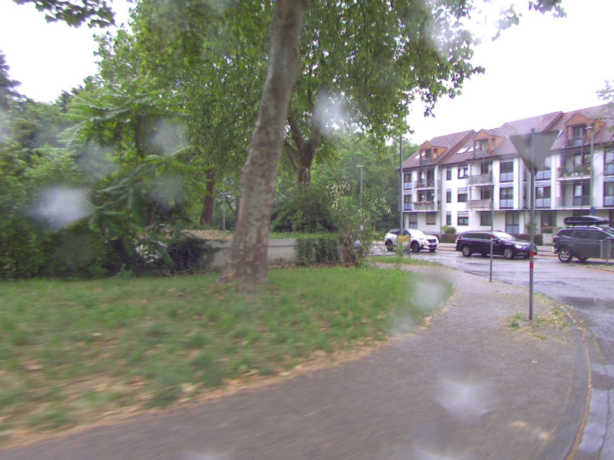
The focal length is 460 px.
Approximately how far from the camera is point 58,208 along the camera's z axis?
1102 cm

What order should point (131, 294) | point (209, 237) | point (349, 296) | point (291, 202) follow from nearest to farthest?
point (131, 294) < point (349, 296) < point (209, 237) < point (291, 202)

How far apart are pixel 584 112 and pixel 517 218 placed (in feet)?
38.5

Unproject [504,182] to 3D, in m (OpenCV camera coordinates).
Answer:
(20.81, -4.81, 47.67)

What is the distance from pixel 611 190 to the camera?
39.7m

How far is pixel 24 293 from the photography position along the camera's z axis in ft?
26.1

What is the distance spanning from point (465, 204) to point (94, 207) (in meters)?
49.0

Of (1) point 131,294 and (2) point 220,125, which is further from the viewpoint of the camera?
(2) point 220,125

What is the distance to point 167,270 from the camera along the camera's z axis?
491 inches

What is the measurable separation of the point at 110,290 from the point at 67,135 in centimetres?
590

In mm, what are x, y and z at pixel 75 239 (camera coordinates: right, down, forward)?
(-5636, 211, 11391)

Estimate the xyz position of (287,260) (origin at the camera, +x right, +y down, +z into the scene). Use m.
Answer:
(-0.62, 0.95, 14.90)

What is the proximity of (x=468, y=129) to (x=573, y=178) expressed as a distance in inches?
746

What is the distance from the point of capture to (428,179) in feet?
194

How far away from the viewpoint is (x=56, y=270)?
36.8ft

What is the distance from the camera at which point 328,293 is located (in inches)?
317

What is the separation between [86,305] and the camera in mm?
6809

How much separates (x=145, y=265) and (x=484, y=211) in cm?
4596

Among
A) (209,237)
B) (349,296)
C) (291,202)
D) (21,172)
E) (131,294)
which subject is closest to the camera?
(131,294)

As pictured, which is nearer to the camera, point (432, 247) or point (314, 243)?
point (314, 243)

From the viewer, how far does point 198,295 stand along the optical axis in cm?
733

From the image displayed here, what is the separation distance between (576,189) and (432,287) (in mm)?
39643

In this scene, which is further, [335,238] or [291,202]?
[291,202]
